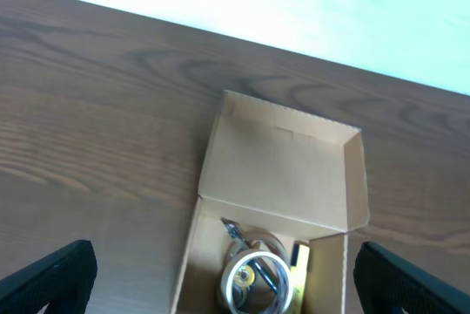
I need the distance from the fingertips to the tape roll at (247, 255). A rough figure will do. about 0.28 metres
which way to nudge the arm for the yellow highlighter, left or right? right
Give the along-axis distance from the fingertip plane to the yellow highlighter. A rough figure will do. about 0.24 metres
